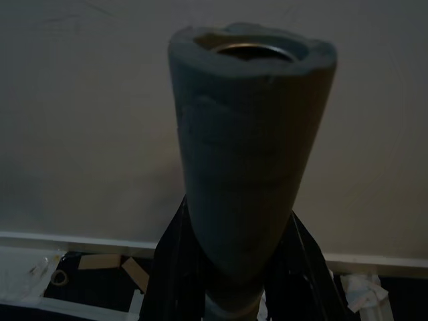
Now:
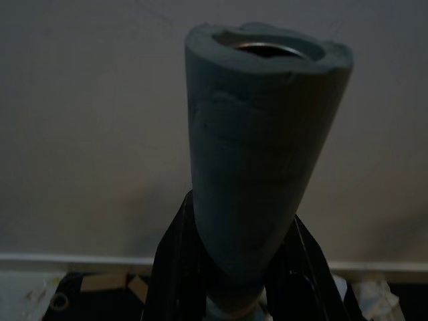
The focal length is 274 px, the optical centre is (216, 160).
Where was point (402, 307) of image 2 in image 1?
[391, 301]
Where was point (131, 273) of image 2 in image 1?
[126, 254]
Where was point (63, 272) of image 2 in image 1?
[64, 251]
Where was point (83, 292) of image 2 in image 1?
[80, 270]
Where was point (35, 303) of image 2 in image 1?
[38, 278]
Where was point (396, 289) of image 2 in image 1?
[387, 283]
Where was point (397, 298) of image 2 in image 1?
[386, 292]
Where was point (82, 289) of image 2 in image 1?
[80, 268]
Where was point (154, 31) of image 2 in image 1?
[95, 21]
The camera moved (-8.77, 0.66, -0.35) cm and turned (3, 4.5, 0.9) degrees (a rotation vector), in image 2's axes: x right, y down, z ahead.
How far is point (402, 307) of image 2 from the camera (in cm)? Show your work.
Match in image 1: (391, 301)
Lens distortion: small
Corrected for the turn = (391, 301) rotated by (-3, -4.5, -0.9) degrees = (369, 310)
Shift in x = 369 - 402 = -33 px
Pixels from centre = 369 - 216 = 153 px
Depth = (focal length · move right - pixels from centre · move ahead) / shift = (274 · (-8.77) - 153 · (-0.35)) / (-33) = (-2402.98 - (-53.55)) / (-33) = -2349.43 / (-33) = 71.2 cm
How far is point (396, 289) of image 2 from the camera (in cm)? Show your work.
Match in image 1: (387, 283)
Lens distortion: small
Corrected for the turn = (387, 283) rotated by (-3, -4.5, -0.9) degrees = (364, 292)
Shift in x = 364 - 396 = -32 px
Pixels from centre = 364 - 216 = 148 px
Depth = (focal length · move right - pixels from centre · move ahead) / shift = (274 · (-8.77) - 148 · (-0.35)) / (-32) = (-2402.98 - (-51.8)) / (-32) = -2351.18 / (-32) = 73.5 cm
